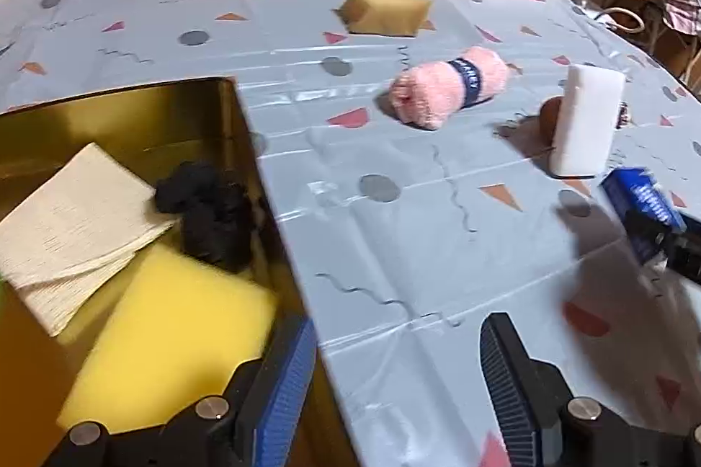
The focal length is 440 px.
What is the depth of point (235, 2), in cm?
43.8
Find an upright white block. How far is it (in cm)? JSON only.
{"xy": [583, 121], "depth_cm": 34.2}
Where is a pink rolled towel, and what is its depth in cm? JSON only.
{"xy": [449, 89], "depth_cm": 35.5}
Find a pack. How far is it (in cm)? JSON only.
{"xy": [645, 205], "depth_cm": 28.1}
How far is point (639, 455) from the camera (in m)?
0.065
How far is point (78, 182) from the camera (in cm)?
21.4
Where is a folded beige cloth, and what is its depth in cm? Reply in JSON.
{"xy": [68, 229], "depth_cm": 19.1}
